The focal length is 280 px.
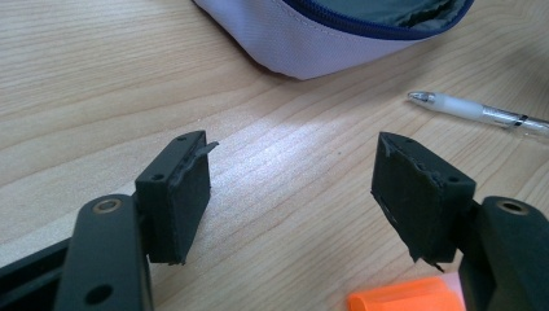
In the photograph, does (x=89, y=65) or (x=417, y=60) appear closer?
(x=89, y=65)

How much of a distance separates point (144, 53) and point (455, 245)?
0.147m

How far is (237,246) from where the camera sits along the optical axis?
10.8 centimetres

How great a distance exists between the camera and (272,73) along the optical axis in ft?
0.509

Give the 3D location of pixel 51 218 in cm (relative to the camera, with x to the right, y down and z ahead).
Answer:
(-7.5, 2.1, 9.4)

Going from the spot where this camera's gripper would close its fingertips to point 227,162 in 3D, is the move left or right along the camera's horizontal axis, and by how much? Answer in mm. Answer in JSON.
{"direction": "left", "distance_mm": 25}

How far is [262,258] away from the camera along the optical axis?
0.108 m

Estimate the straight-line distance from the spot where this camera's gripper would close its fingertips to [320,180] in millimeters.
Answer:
34

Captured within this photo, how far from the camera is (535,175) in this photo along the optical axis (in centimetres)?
18.5

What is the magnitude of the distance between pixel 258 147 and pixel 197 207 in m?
0.051

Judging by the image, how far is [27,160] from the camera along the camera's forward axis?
10.0 cm

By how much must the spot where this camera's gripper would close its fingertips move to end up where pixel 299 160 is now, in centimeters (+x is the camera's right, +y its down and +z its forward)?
(0.7, 0.7, 2.7)

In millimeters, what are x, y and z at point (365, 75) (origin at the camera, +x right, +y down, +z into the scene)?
(58, -51, 179)

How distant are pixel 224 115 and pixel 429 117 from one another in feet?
0.430

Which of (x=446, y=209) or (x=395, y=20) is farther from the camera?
(x=395, y=20)

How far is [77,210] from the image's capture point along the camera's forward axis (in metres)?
0.097

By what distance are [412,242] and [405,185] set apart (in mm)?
16

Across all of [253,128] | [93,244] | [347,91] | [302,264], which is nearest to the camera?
[93,244]

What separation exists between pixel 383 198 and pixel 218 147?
7.1cm

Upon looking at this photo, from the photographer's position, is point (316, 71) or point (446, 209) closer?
point (446, 209)

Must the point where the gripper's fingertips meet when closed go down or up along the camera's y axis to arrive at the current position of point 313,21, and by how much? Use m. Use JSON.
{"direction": "up", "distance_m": 0.054}

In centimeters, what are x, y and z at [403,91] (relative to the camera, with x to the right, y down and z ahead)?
(8.4, -4.2, 18.4)

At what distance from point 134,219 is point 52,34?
11.6 centimetres

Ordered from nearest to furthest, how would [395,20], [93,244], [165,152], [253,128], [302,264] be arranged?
[93,244] → [165,152] → [302,264] → [253,128] → [395,20]

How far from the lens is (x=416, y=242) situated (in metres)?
0.079

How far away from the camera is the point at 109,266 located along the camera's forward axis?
5.1 centimetres

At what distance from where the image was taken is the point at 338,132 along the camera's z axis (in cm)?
15.0
